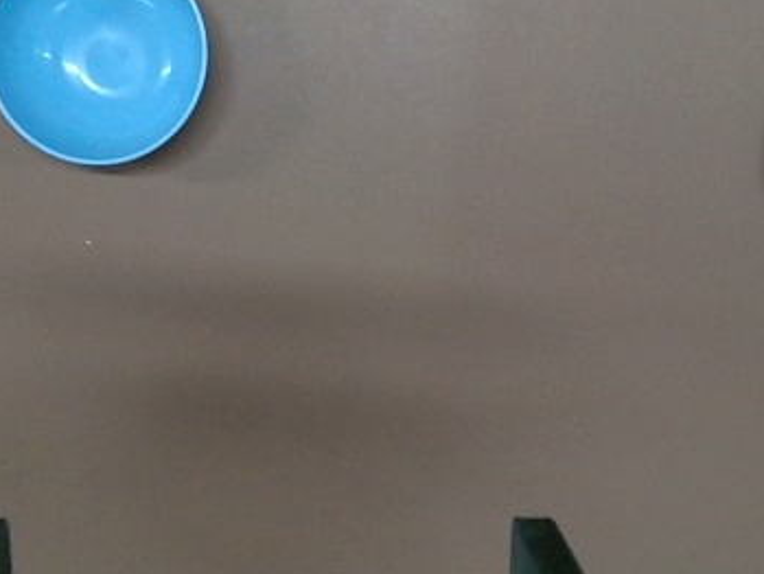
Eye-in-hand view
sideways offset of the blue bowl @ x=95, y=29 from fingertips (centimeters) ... left 13.2
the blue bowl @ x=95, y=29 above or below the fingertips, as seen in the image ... above
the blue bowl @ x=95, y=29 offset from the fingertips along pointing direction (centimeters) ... 38.9
